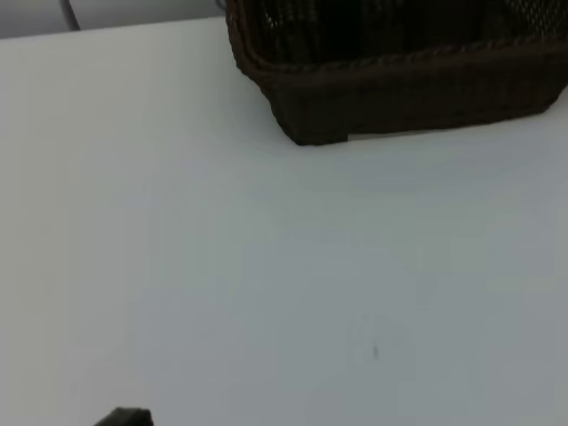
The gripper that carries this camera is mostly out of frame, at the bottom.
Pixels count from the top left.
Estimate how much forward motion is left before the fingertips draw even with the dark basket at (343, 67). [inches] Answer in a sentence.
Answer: It's 15 inches.
